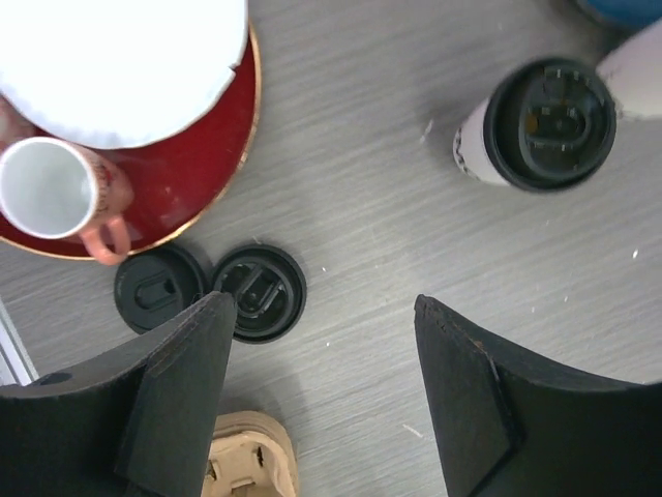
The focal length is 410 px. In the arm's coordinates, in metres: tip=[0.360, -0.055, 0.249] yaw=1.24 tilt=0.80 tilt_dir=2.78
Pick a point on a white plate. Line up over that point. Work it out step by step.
White plate: pixel (118, 72)
Going straight down, the gripper lands at: (317, 251)
Offset right in the picture ≈ -0.165 m
Offset up in the picture ≈ 0.150 m
Picture right, in the arm's axes = (cos(yaw), sin(yaw)) = (cos(1.24), sin(1.24)) = (0.325, 0.946)
Picture up, in the arm's axes = (-sin(yaw), cos(yaw)) = (-0.946, 0.325)
Move = offset right × picture right + offset up × picture up = -0.165 × (0.325, 0.946) + 0.150 × (-0.946, 0.325) = (-0.196, -0.107) m
New position = tip + move = (0.360, -0.055) + (-0.196, -0.107) = (0.164, -0.162) m
Length of the move = √((-0.196)² + (-0.107)²) = 0.223 m
Lined up already (within 0.02 m)? 0.223 ≥ 0.02, so no
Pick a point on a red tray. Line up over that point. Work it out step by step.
Red tray: pixel (182, 173)
Going straight down, the gripper lands at: (317, 251)
Offset right in the picture ≈ -0.122 m
Offset up in the picture ≈ 0.071 m
Picture right, in the arm's axes = (cos(yaw), sin(yaw)) = (cos(1.24), sin(1.24)) = (0.325, 0.946)
Picture up, in the arm's axes = (-sin(yaw), cos(yaw)) = (-0.946, 0.325)
Move = offset right × picture right + offset up × picture up = -0.122 × (0.325, 0.946) + 0.071 × (-0.946, 0.325) = (-0.107, -0.092) m
New position = tip + move = (0.360, -0.055) + (-0.107, -0.092) = (0.253, -0.147) m
Length of the move = √((-0.107)² + (-0.092)²) = 0.141 m
Lined up already (within 0.02 m)? 0.141 ≥ 0.02, so no
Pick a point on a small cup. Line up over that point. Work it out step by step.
Small cup: pixel (60, 191)
Going straight down, the gripper lands at: (317, 251)
Offset right in the picture ≈ -0.198 m
Offset up in the picture ≈ 0.051 m
Picture right, in the arm's axes = (cos(yaw), sin(yaw)) = (cos(1.24), sin(1.24)) = (0.325, 0.946)
Picture up, in the arm's axes = (-sin(yaw), cos(yaw)) = (-0.946, 0.325)
Move = offset right × picture right + offset up × picture up = -0.198 × (0.325, 0.946) + 0.051 × (-0.946, 0.325) = (-0.113, -0.171) m
New position = tip + move = (0.360, -0.055) + (-0.113, -0.171) = (0.247, -0.226) m
Length of the move = √((-0.113)² + (-0.171)²) = 0.205 m
Lined up already (within 0.02 m)? 0.205 ≥ 0.02, so no
